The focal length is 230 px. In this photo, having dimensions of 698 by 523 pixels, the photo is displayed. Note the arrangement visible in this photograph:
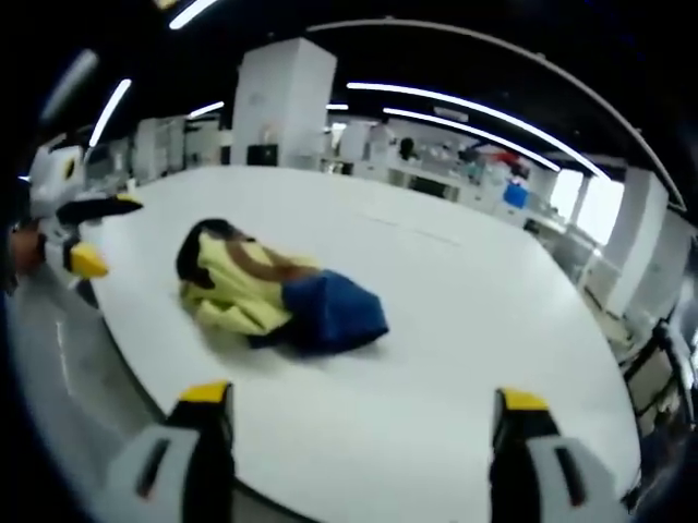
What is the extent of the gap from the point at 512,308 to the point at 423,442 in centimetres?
29.6

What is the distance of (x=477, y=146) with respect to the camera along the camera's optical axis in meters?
5.117

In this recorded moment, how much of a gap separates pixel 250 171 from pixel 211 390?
1.373 m

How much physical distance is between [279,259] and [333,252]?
175 mm

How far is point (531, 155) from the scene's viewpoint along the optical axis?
4.493m

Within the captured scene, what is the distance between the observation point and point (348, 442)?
5.83 inches

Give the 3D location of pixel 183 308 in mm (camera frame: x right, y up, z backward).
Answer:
(-225, -35, -228)

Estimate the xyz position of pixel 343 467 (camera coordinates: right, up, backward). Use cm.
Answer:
(-1.2, -14.0, -12.9)

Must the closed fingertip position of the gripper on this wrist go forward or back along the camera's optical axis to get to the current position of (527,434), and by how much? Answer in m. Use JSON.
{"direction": "back", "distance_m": 0.075}

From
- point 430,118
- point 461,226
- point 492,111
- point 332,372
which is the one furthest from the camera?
point 430,118

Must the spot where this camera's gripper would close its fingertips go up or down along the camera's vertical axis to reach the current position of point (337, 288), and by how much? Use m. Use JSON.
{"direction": "up", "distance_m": 0.049}

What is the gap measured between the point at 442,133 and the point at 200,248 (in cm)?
711.2

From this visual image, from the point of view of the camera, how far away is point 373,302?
9.12 inches

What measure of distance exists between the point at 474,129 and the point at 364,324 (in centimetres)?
711.0

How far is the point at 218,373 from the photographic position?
6.90 inches

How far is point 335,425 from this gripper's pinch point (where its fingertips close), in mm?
77

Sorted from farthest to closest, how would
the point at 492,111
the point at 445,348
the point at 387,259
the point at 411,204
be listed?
the point at 492,111, the point at 411,204, the point at 387,259, the point at 445,348

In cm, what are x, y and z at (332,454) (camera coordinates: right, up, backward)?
(-2.1, -13.3, -13.8)

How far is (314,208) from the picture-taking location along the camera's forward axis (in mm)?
601

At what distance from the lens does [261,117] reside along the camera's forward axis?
218.8 centimetres

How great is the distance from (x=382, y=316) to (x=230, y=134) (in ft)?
11.815

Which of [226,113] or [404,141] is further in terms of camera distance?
[404,141]

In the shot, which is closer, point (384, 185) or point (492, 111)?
point (384, 185)

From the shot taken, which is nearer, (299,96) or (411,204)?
(411,204)

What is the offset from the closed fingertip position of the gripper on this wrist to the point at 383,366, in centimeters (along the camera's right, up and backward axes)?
(1.3, -3.0, -9.0)

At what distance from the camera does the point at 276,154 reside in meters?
2.381

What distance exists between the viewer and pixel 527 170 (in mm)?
3766
